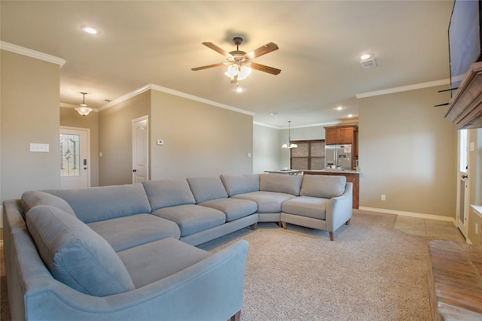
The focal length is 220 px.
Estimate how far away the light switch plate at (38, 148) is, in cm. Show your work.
Edge pixels: (29, 147), (49, 148)
Actual size: about 27.9 cm
Apparent size = sqrt((49 - 29)^2 + (148 - 147)^2) = 20 px
Depth = focal length * actual size / apparent size = 220 * 27.9 / 20 = 306.9 cm
